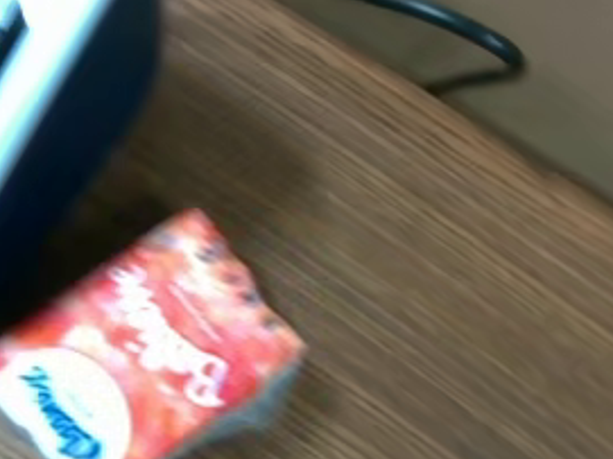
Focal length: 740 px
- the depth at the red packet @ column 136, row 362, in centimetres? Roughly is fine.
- I'd say 18 cm.
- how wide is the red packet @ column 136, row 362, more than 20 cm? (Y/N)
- N
